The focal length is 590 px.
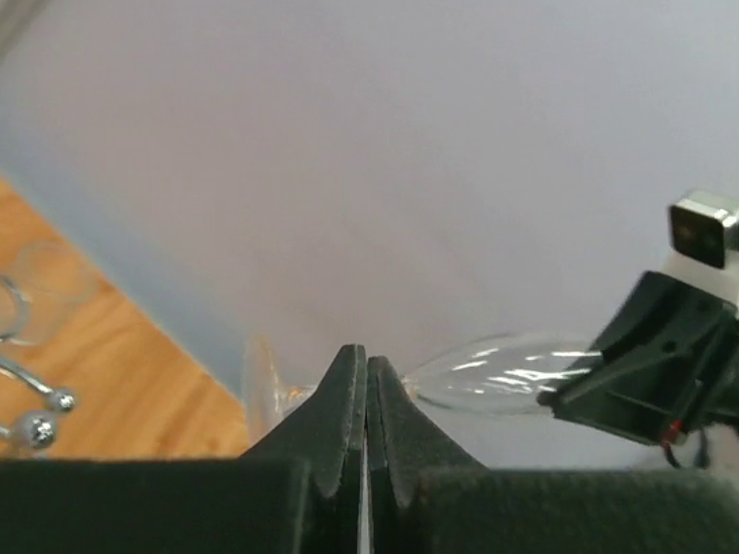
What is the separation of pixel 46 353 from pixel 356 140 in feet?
1.374

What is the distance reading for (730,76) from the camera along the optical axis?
66.2 centimetres

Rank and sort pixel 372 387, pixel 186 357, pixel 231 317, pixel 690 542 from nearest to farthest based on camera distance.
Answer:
pixel 690 542
pixel 372 387
pixel 186 357
pixel 231 317

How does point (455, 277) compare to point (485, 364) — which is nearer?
point (485, 364)

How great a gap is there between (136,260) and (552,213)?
1.803 feet

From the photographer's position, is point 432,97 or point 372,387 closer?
point 372,387

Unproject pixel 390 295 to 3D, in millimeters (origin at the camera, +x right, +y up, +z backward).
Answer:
(28, -25, -799)

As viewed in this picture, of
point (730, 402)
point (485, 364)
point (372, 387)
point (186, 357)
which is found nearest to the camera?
point (372, 387)

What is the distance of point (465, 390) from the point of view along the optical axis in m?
0.331

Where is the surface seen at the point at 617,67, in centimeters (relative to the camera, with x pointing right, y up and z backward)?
(28.2, 23.8, -66.8)

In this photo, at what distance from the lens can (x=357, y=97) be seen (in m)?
0.705

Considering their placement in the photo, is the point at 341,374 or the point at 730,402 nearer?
the point at 341,374

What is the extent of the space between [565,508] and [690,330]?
365mm

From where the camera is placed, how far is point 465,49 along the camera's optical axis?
675 millimetres

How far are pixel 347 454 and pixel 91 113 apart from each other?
773mm

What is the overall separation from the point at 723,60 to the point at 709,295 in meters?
0.435

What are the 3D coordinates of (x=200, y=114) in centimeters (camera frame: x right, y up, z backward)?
(-20.9, 20.0, -72.6)

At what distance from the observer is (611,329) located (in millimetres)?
373

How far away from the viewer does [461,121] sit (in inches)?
27.81

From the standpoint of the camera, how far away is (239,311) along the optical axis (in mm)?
822

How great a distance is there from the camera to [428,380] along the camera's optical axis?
1.076 feet

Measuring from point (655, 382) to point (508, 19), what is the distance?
0.468 m

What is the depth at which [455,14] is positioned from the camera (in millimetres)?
662
